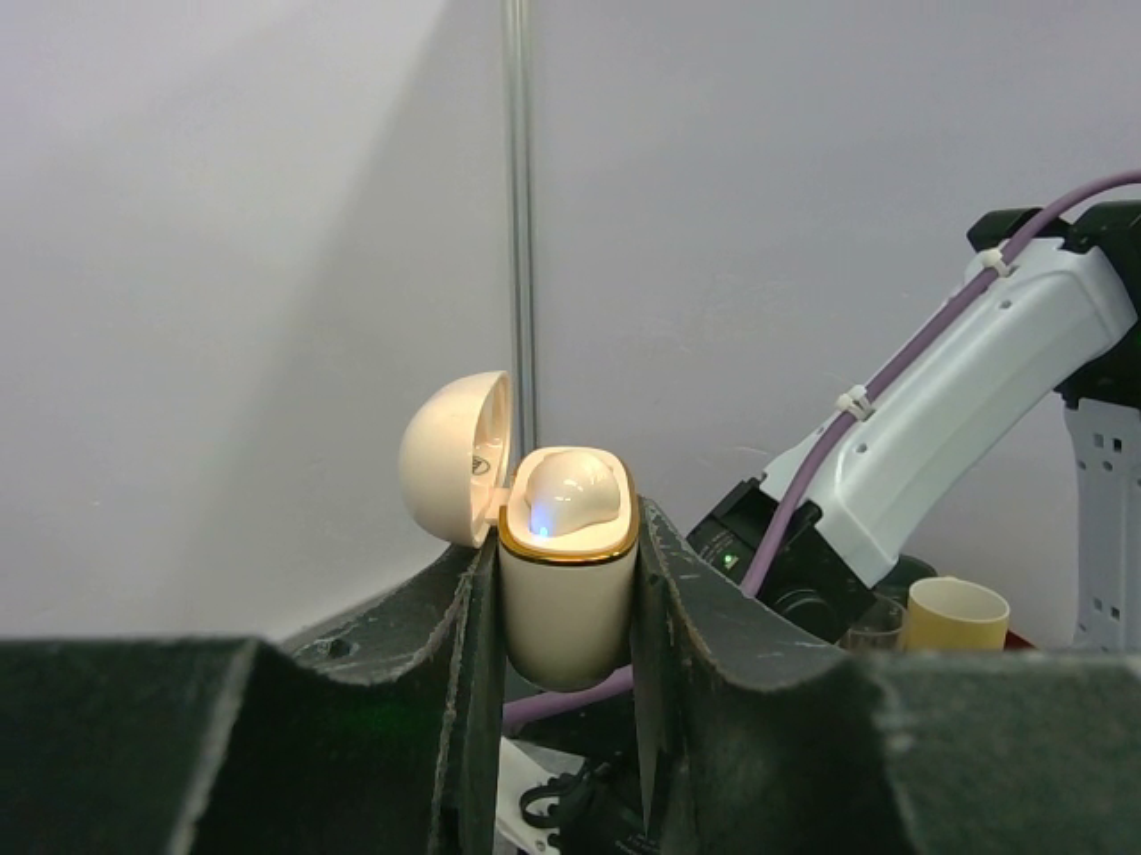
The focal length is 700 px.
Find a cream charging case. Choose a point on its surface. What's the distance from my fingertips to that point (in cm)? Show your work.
Where the fingertips would meet: pixel (573, 517), depth ≈ 14.9 cm
Cream charging case: pixel (564, 583), depth ≈ 10.2 cm
Forward = object depth − fingertip depth = 10.2 − 14.9 = -4.7 cm
Right of the fingertips ≈ -0.1 cm
Down from the fingertips ≈ 0.4 cm
Straight-line distance = √(forward² + right² + down²) = √((-4.7)² + (-0.1)² + 0.4²) = 4.7 cm
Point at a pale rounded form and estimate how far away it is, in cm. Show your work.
Pixel: (573, 488)
Opposite edges: (528, 502), (615, 480)
Size in pixels = √((615 − 528)² + (502 − 480)²) = 90 px
True size ≈ 1.4 cm
Depth = focal length × true size / size in pixels = 700 × 1.4 / 90 = 10.9 cm
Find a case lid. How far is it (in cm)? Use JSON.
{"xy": [457, 440], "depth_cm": 10.3}
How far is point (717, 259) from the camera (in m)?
0.869
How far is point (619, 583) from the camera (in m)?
0.107
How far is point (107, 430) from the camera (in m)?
0.626
